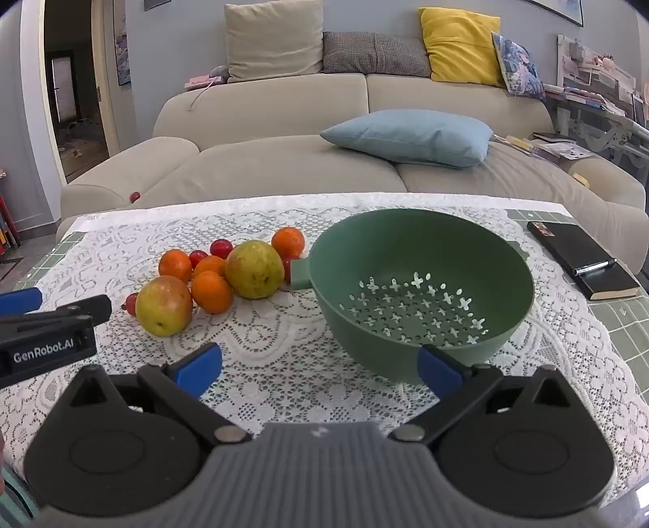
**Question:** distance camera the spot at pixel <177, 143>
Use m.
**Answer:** The depth is 1.107 metres.

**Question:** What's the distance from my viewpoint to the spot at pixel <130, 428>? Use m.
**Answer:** Roughly 0.052 metres from the viewpoint.

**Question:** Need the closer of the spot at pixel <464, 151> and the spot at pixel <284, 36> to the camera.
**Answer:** The spot at pixel <464, 151> is nearer.

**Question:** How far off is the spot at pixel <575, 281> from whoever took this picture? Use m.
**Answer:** Roughly 0.325 metres from the viewpoint.

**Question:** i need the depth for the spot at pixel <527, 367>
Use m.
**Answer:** Approximately 0.234 metres.

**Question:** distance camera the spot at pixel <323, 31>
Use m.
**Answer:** It's roughly 1.101 metres from the lens.

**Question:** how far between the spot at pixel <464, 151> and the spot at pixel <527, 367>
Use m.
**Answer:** Looks like 0.580 metres.

